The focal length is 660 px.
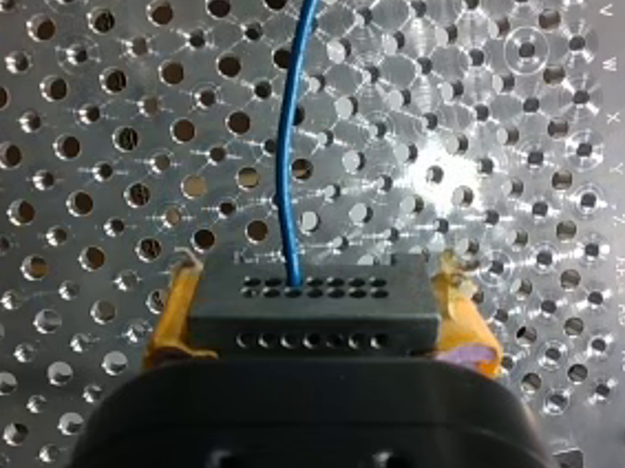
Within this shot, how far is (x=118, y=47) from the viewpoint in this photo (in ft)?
0.802

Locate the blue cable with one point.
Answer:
[288, 146]

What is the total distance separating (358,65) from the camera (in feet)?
0.839

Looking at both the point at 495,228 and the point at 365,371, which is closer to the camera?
the point at 365,371

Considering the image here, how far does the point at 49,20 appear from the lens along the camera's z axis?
0.241m

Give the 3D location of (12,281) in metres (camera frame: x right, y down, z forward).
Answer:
(-0.113, 0.018, 0.252)

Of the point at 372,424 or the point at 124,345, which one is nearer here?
the point at 372,424

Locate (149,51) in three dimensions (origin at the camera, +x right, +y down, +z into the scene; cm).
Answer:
(-5.9, -6.6, 24.6)

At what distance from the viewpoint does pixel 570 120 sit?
10.63 inches

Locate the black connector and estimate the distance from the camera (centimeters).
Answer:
[308,305], 11.1 centimeters

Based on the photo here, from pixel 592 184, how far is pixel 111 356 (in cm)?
20.7

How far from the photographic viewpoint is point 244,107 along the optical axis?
0.830ft

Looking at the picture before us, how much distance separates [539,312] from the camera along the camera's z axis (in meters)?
0.280

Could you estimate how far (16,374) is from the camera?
10.11 inches

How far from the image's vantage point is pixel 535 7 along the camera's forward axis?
26.1 cm

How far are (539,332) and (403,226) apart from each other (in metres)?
0.076

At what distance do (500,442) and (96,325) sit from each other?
0.210m
